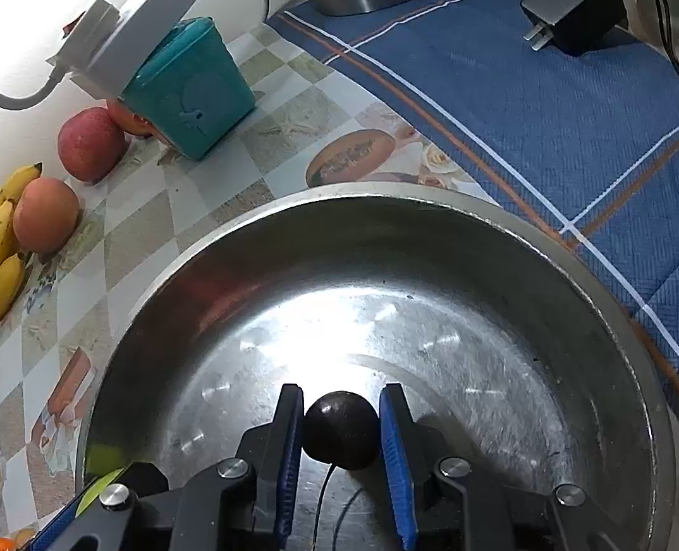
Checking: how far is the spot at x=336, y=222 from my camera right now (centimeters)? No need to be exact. Roughly 16 cm.
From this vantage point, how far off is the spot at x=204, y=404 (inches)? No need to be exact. About 7 in.
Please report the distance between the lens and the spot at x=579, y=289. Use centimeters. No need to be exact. The camera is 10 cm from the spot at x=579, y=289.
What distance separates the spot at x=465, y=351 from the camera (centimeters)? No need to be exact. Approximately 14 cm.
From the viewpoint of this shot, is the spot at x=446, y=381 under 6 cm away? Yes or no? no
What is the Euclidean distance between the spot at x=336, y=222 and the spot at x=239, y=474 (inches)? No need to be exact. That's roughly 4 in.
